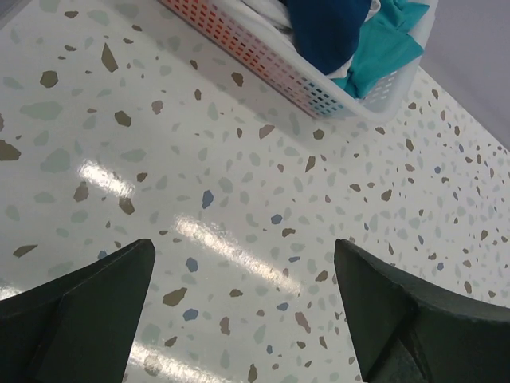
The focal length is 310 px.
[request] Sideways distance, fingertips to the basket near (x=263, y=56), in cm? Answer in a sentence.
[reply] The off-center distance of the basket near (x=263, y=56) from the gripper centerline is 1.4 centimetres to the right.
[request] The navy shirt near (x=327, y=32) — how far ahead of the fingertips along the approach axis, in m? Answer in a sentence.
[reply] For the fingertips to be even with the navy shirt near (x=327, y=32), the arm must advance 0.235 metres.
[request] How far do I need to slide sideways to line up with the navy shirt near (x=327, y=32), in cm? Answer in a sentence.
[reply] The side-to-side move that centers the gripper on the navy shirt near (x=327, y=32) is 7.6 centimetres to the right.
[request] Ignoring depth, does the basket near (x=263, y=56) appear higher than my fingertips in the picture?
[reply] Yes.
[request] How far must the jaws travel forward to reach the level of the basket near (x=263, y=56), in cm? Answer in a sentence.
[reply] Moving straight along its axis, the tool tip reaches the level of the basket near (x=263, y=56) after 26.4 centimetres.
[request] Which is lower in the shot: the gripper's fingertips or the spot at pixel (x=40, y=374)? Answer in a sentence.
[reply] In the shot, the spot at pixel (x=40, y=374) appears lower than the gripper's fingertips.
